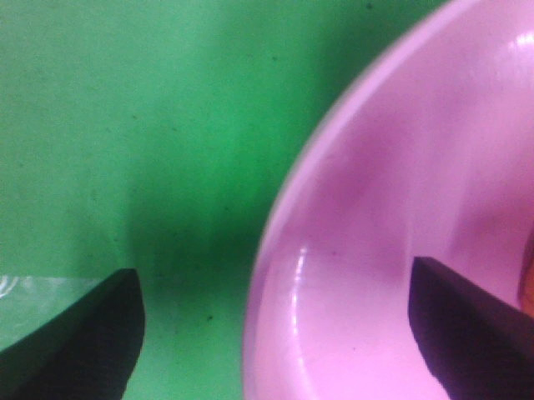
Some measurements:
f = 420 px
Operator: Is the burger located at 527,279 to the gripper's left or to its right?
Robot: Right.
